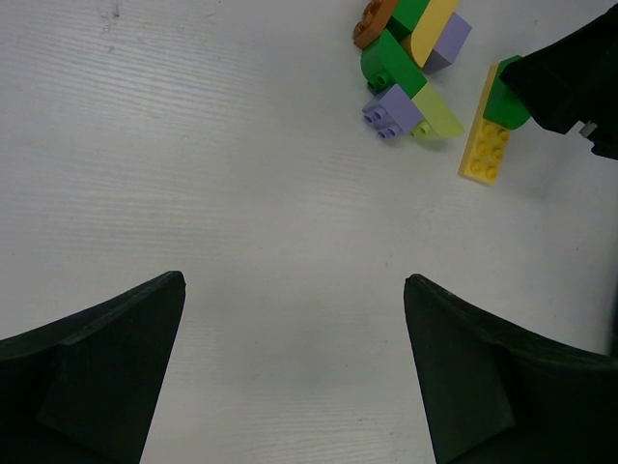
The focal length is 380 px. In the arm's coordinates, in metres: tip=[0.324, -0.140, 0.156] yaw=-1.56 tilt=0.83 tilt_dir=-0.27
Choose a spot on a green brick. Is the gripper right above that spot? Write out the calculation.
Green brick: at (400, 28)
Spot straight below the gripper: (244, 244)
Error right in the image ≈ 0.105 m
Error up in the image ≈ 0.152 m
Image right, in the arm's axes = (cos(yaw), sin(yaw)) = (cos(-1.56), sin(-1.56)) = (0.011, -1.000)
Image up, in the arm's axes = (-sin(yaw), cos(yaw)) = (1.000, 0.011)
Move = error right · image right + error up · image up = 0.105 · (0.011, -1.000) + 0.152 · (1.000, 0.011) = (0.153, -0.103) m
Target = tip + move = (0.324, -0.140) + (0.153, -0.103) = (0.477, -0.243) m
Distance to move = √(0.153² + (-0.103)²) = 0.184 m
Lined up (within 0.02 m)? 0.184 ≥ 0.02, so no
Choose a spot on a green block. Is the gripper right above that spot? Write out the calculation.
Green block: at (505, 110)
Spot straight below the gripper: (244, 244)
Error right in the image ≈ 0.204 m
Error up in the image ≈ 0.105 m
Image right, in the arm's axes = (cos(yaw), sin(yaw)) = (cos(-1.56), sin(-1.56)) = (0.011, -1.000)
Image up, in the arm's axes = (-sin(yaw), cos(yaw)) = (1.000, 0.011)
Move = error right · image right + error up · image up = 0.204 · (0.011, -1.000) + 0.105 · (1.000, 0.011) = (0.107, -0.203) m
Target = tip + move = (0.324, -0.140) + (0.107, -0.203) = (0.431, -0.343) m
Distance to move = √(0.107² + (-0.203)²) = 0.229 m
Lined up (within 0.02 m)? 0.229 ≥ 0.02, so no
